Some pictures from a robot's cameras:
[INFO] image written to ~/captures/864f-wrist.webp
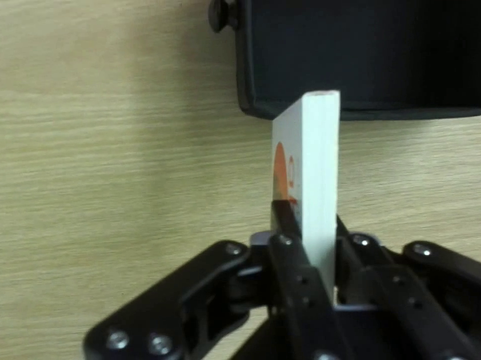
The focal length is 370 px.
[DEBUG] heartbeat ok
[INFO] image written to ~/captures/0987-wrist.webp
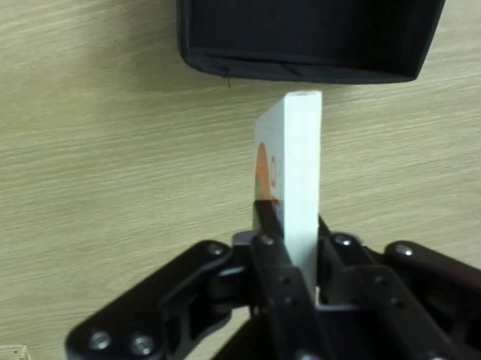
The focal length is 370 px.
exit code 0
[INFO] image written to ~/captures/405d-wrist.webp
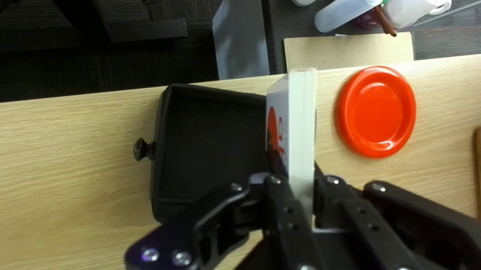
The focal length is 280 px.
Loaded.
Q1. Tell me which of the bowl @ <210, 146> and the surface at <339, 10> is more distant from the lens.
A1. the surface at <339, 10>

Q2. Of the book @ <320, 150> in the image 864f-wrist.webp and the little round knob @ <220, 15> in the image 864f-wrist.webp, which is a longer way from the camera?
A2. the little round knob

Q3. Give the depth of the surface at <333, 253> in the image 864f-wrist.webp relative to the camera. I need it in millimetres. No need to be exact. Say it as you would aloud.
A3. one hundred thirty-eight millimetres

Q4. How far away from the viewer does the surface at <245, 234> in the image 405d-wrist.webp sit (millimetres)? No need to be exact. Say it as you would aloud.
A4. one hundred twenty-three millimetres

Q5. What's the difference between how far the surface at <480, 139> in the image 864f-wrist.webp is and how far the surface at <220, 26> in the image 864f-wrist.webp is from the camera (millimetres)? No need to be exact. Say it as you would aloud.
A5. sixty millimetres

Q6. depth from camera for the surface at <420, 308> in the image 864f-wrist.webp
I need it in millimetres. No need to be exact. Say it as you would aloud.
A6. eighty-seven millimetres

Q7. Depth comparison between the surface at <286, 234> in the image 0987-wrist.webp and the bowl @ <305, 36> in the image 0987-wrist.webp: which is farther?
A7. the bowl @ <305, 36> in the image 0987-wrist.webp

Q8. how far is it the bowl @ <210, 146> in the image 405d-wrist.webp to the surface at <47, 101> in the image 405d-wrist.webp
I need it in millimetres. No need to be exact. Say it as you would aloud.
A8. one hundred seventy-five millimetres

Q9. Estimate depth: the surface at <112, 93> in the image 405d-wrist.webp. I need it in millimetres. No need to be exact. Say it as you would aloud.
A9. two hundred ninety-nine millimetres

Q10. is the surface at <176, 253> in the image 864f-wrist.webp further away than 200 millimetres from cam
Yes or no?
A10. yes

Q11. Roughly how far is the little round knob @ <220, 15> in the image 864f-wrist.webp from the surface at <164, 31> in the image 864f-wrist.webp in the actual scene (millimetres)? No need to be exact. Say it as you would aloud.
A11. fifty-six millimetres

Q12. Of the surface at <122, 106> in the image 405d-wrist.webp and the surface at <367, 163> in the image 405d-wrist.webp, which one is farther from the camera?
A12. the surface at <367, 163> in the image 405d-wrist.webp

